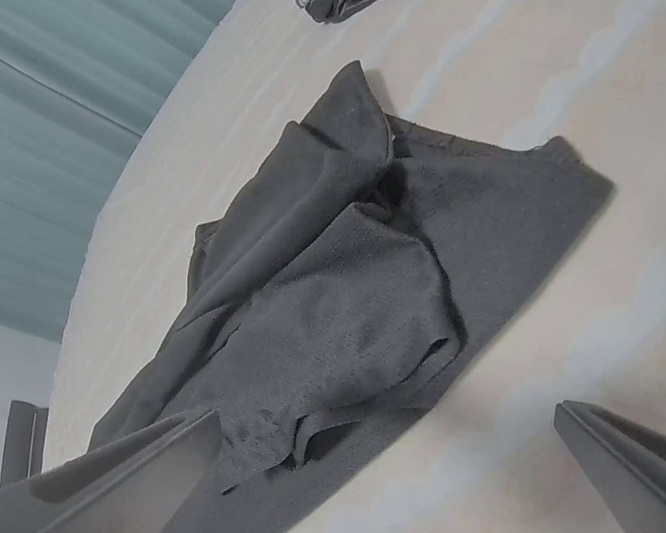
Q1. What's the depth of pixel (58, 404) in this frame?
A1. 32.6 in.

Q2. What distance separates pixel (622, 318) from the camera?
A2. 3.3 in.

Q3. If I'm looking through this camera, how far away is pixel (102, 6)?
A3. 43.5 in.

Q4. From this vantage point, how far off is pixel (486, 100)?
A4. 5.8 in.

Q5. what is distance of pixel (68, 370) to the camera
A5. 32.1 in.

Q6. quick check: pixel (138, 324) or pixel (597, 204) closer to cam?
A6. Pixel (597, 204).

Q7. distance pixel (138, 324) and pixel (486, 100)
A7. 17.1 in.

